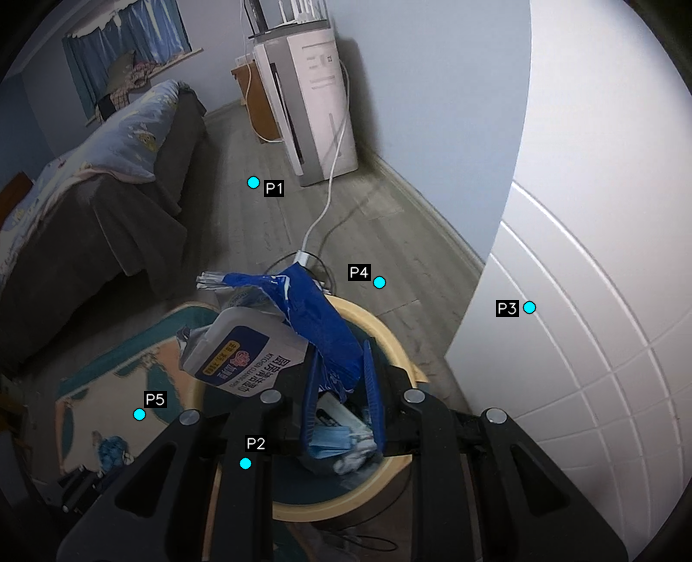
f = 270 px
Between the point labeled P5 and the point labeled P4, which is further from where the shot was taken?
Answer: The point labeled P4.
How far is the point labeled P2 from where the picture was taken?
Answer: 49 millimetres.
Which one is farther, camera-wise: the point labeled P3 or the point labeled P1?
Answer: The point labeled P1.
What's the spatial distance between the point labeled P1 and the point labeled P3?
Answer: 1131 millimetres.
